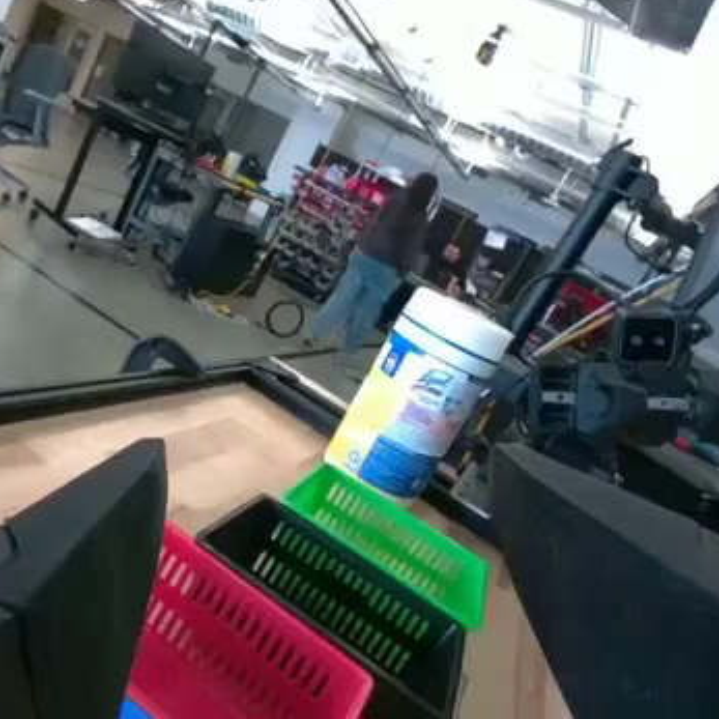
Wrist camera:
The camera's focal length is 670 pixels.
lateral correction for the black basket at pixel (357, 606): right
distance from fingertips to the red basket at pixel (233, 659) (centimetres): 26.7
Cam view up-or-down from the tool axis for the black basket at pixel (357, 606): down
